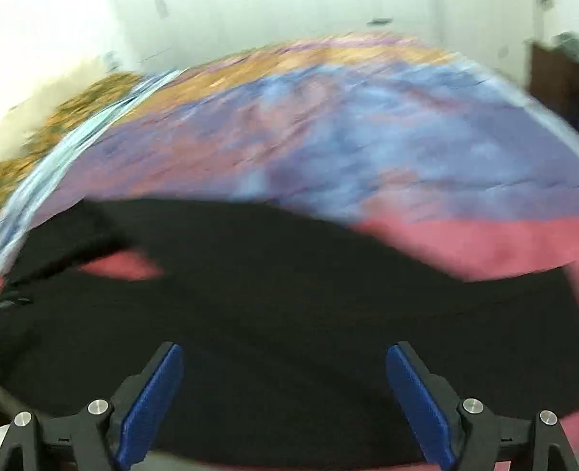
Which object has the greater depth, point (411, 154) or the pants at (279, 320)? point (411, 154)
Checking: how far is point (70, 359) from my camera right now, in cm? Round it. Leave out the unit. 21
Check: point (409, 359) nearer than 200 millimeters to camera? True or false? true
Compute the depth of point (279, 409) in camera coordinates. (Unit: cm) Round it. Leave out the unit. 15
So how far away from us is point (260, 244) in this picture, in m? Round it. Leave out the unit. 0.28
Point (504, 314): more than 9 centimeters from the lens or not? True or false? true
